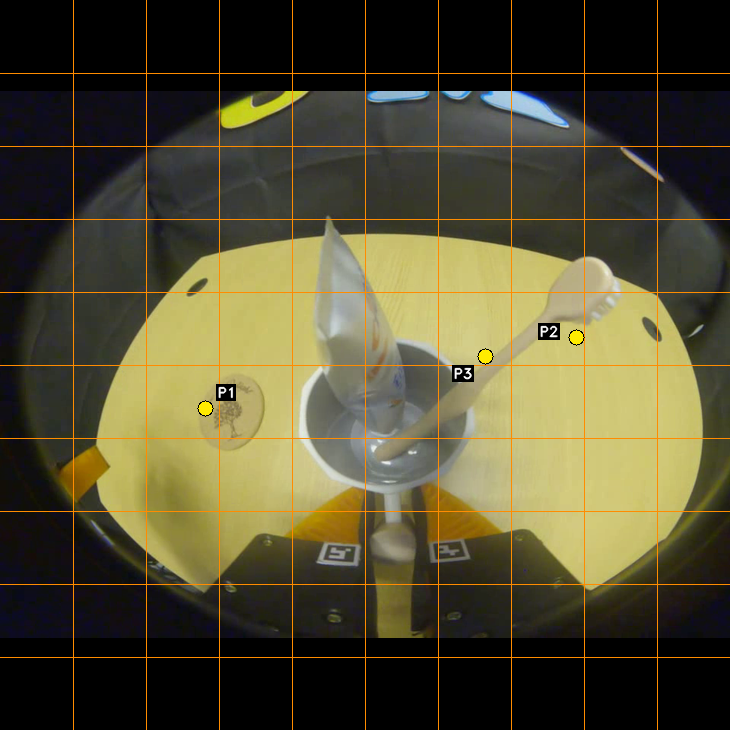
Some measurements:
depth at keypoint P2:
0.21 m
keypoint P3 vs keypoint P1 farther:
keypoint P1
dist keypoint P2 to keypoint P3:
0.13 m
